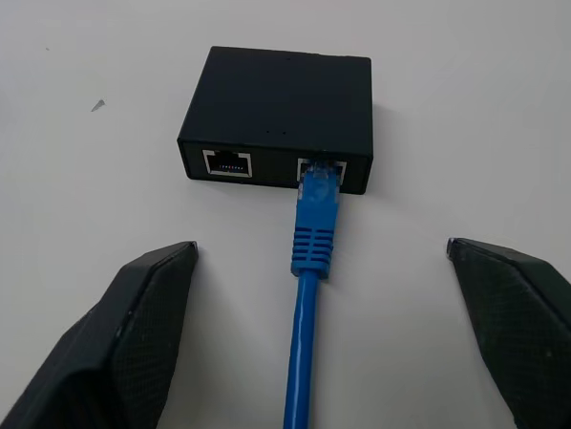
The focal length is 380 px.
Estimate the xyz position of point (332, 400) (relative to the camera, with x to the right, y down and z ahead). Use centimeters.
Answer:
(1.1, 4.3, 8.6)

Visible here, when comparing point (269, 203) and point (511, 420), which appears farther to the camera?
point (269, 203)

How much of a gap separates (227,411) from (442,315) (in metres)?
0.058

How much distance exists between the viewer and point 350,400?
8.6 centimetres

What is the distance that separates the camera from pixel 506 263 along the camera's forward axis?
73 millimetres

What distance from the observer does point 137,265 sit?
0.074 meters

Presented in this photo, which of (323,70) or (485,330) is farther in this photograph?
(323,70)

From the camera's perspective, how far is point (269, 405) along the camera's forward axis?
86mm

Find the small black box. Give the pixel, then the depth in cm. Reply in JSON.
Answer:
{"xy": [280, 109], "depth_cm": 11.3}

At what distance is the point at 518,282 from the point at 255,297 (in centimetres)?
6.0

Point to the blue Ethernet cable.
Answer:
(309, 305)

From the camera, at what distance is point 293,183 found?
4.64 inches

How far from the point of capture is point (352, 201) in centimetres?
11.6

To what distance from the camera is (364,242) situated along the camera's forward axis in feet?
0.354

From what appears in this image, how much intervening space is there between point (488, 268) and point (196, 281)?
0.233 feet

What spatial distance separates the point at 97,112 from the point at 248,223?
0.246ft

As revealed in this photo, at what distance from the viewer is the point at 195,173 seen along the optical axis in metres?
0.118

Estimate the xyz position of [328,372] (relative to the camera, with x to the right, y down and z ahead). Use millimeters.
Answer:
(10, 38, 89)
